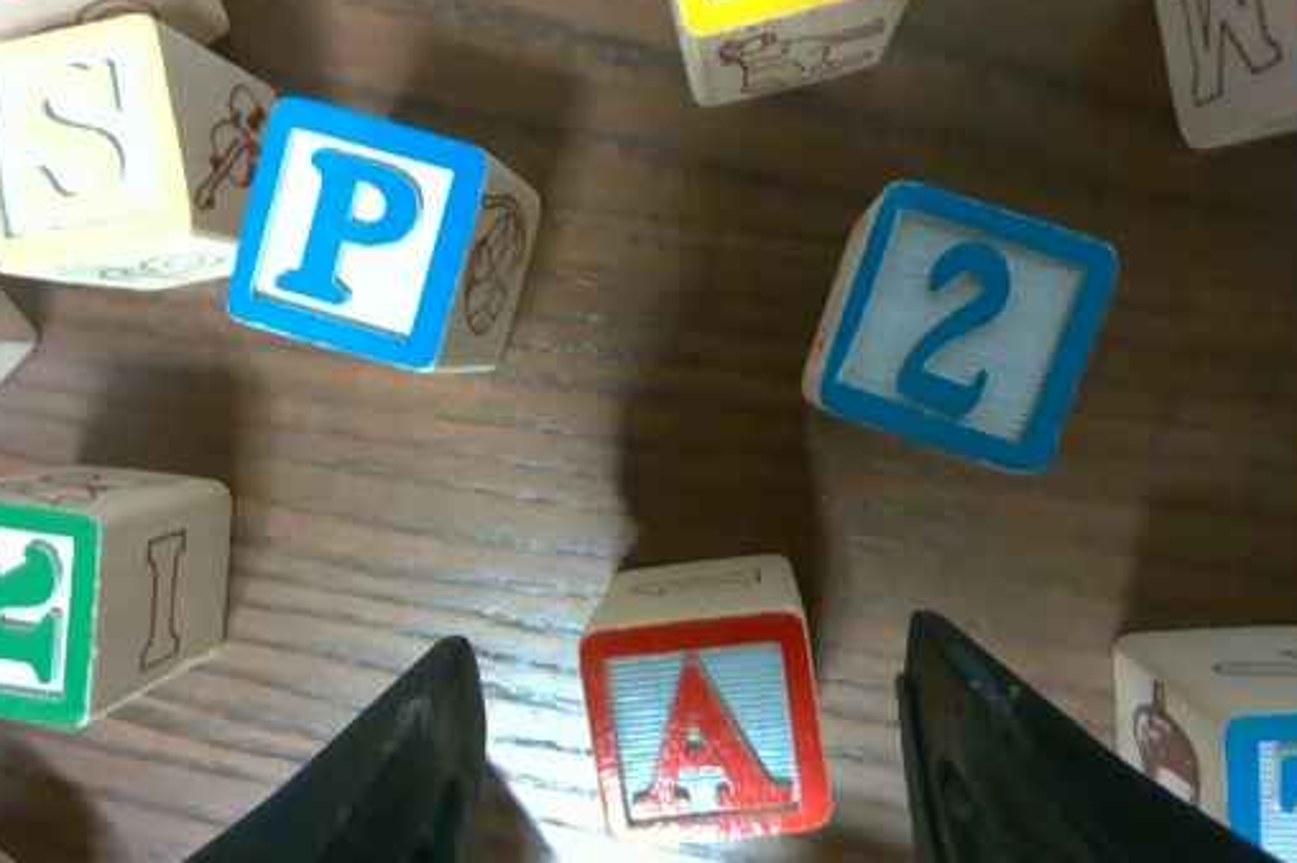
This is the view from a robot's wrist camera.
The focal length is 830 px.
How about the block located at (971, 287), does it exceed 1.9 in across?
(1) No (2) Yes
1
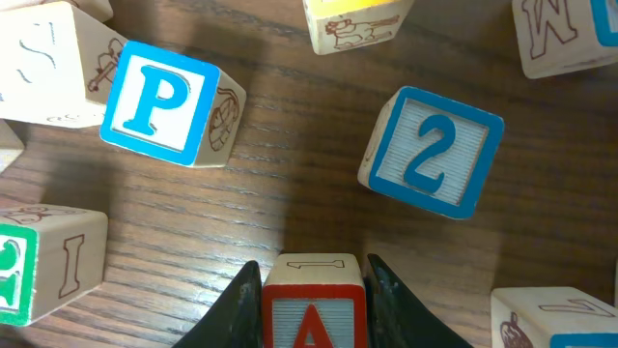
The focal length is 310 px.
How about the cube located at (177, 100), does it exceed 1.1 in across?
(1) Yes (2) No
1
